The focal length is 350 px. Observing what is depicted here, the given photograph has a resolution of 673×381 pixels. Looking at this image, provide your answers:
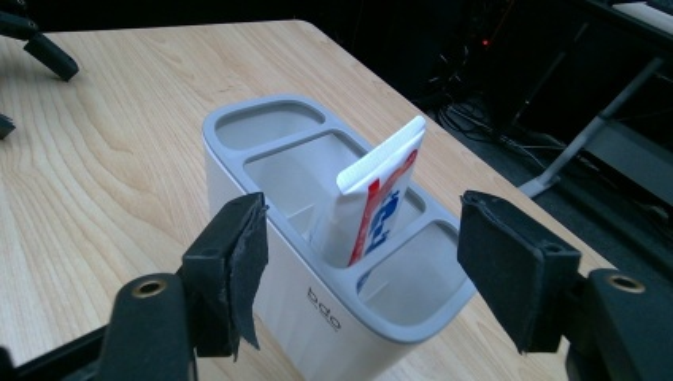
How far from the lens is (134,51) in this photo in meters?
0.403

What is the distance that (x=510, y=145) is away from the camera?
1.896 meters

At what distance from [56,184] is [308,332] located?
0.760ft

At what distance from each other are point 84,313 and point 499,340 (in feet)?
0.927

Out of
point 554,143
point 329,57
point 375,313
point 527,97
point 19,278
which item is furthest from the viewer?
point 554,143

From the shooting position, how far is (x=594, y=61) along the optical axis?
1752 mm

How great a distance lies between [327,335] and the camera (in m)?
0.153

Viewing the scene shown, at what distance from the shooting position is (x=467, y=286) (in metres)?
0.146

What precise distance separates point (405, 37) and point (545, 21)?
27.62 inches

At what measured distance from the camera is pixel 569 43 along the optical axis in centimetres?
153.2

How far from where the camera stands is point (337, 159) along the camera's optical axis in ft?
0.741

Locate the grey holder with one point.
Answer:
(262, 292)

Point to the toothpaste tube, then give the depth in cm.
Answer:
(373, 197), 12.8 cm

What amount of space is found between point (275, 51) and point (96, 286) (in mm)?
375

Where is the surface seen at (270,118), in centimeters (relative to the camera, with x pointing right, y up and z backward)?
(-4.2, 4.6, -22.0)

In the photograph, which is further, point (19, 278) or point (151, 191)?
point (151, 191)

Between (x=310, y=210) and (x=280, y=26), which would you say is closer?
(x=310, y=210)

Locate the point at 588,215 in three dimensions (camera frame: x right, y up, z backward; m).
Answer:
(1.242, -0.123, -1.687)

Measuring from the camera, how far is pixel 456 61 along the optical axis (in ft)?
5.813
